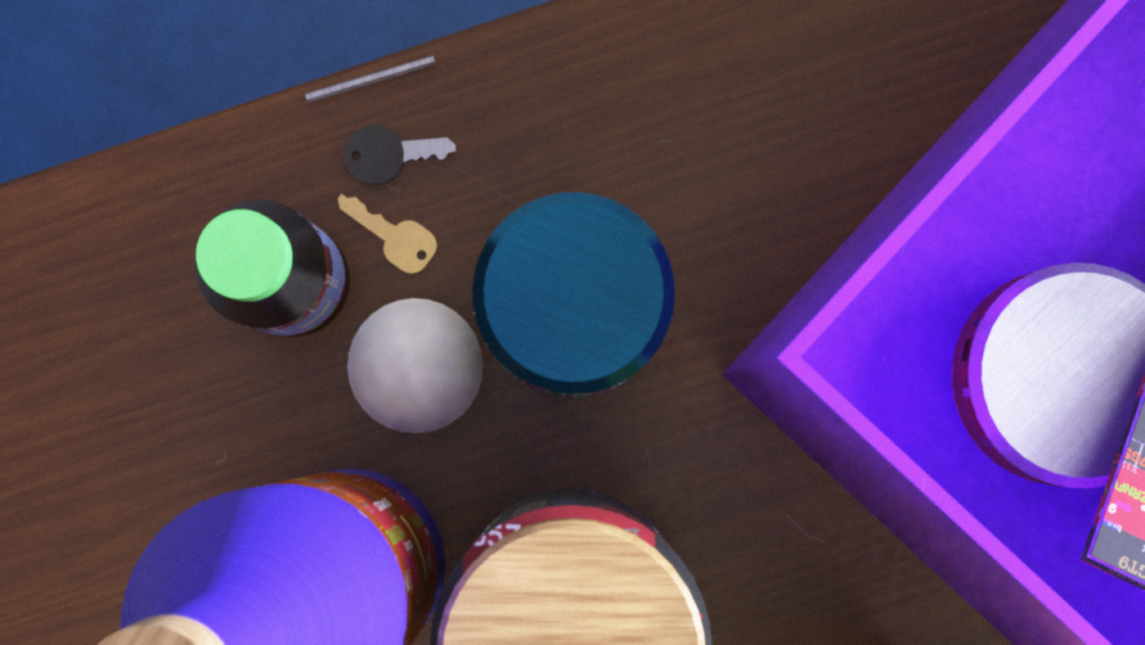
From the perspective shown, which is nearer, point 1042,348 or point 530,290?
point 530,290

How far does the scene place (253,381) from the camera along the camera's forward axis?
0.630 metres

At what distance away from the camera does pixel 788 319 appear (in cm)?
55.3

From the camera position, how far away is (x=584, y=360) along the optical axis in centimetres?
50.8

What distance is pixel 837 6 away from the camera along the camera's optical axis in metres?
0.640

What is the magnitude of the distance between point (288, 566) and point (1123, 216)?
383 mm

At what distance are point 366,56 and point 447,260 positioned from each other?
2.878ft

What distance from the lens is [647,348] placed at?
1.672 feet

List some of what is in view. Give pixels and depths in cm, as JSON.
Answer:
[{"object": "can", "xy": [573, 294], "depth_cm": 51.0}]

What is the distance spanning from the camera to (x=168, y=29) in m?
1.471

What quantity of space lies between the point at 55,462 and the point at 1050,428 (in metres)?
0.386

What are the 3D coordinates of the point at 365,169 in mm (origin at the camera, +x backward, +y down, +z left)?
(-631, -61, 82)

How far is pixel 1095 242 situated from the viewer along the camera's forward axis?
24.83 inches

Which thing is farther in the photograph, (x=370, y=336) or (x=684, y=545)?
(x=684, y=545)

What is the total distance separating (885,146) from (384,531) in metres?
0.273

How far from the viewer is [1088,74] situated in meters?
0.635

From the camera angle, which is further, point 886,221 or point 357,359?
point 357,359

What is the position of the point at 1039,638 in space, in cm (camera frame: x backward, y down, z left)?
(-53.4, 10.7, -15.8)
